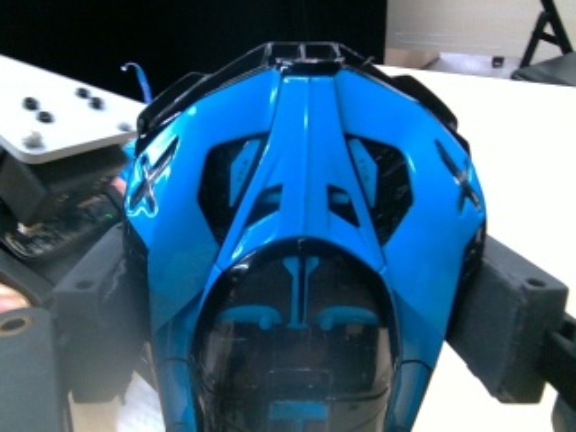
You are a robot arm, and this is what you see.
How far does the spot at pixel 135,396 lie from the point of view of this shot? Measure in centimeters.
22.6 cm
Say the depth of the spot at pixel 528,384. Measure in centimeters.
7.4 cm
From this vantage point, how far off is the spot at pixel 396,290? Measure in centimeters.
7.1 cm
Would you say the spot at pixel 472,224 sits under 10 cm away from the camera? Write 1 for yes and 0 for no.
1
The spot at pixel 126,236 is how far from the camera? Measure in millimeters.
69 mm
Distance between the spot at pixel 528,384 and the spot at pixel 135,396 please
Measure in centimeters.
21.7 cm
